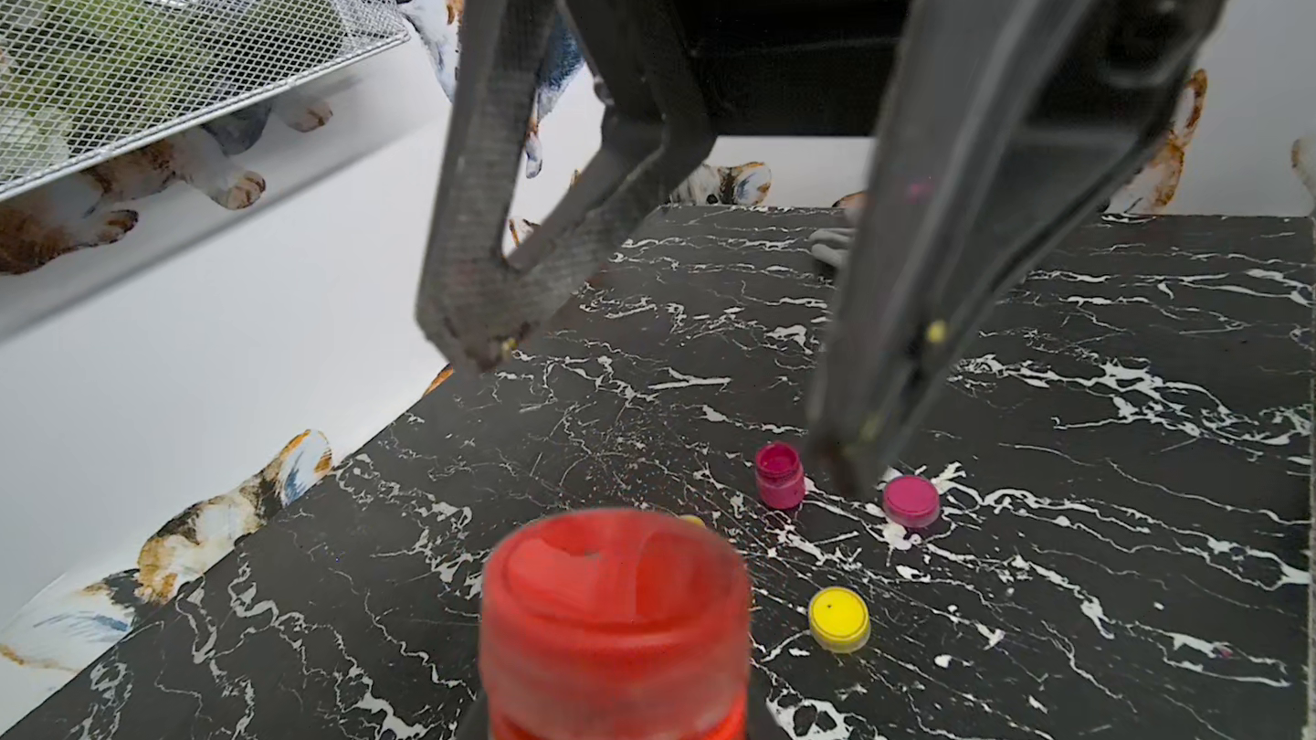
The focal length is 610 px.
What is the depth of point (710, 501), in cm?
46.4
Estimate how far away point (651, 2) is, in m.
0.099
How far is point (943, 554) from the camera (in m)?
0.378
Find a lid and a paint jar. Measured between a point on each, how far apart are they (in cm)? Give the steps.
Lid: at (835, 610), depth ≈ 35.8 cm
Paint jar: at (615, 640), depth ≈ 6.5 cm
Difference across the image ≈ 16.5 cm
Depth difference = 35.8 − 6.5 = 29.3 cm
Distance = √(difference across the image² + depth difference²) = √(16.5² + 29.3²) = 33.6 cm
